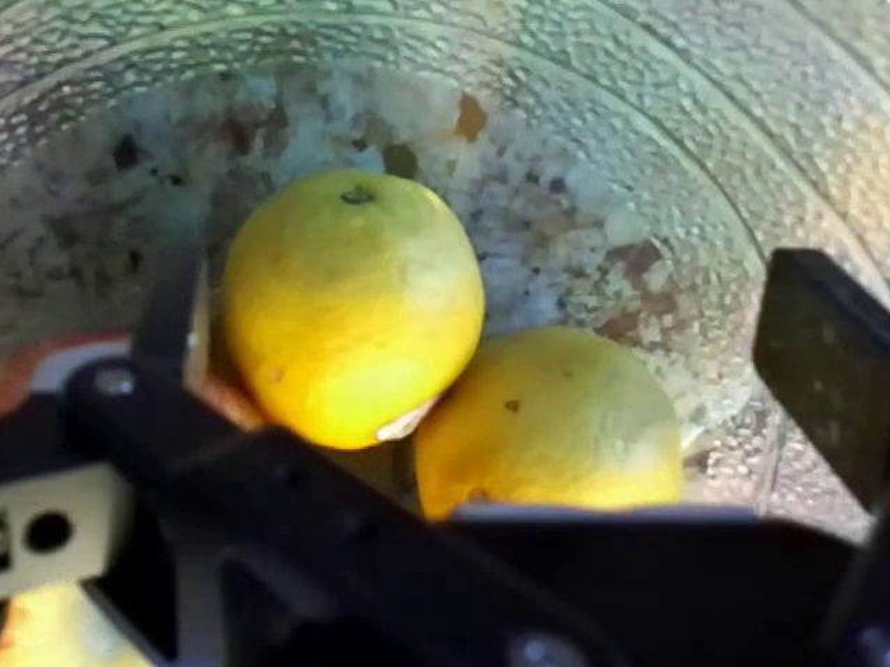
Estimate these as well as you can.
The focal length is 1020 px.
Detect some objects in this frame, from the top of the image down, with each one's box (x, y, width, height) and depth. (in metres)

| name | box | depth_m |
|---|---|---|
| yellow orange fruit | [222, 170, 262, 279] | 0.207 |
| yellow orange fruit | [413, 327, 271, 191] | 0.215 |

